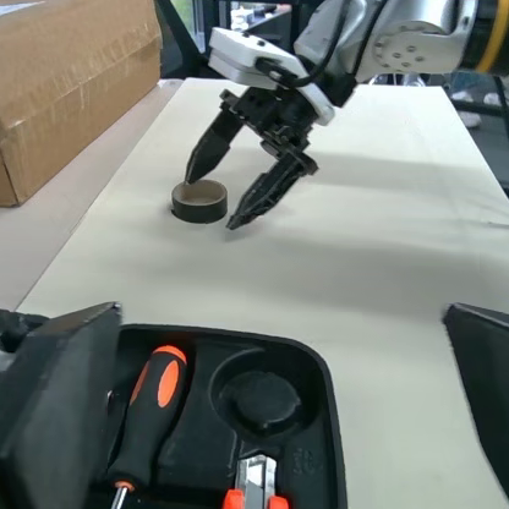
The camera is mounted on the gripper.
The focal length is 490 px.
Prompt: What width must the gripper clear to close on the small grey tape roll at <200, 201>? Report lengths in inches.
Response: My estimate is 1.8 inches.

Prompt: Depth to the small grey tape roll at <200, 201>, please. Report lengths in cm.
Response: 42.5 centimetres.

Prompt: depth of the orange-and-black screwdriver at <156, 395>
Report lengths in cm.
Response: I'd estimate 24.1 centimetres.

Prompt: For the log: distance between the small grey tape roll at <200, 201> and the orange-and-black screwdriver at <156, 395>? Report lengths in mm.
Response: approx 227 millimetres

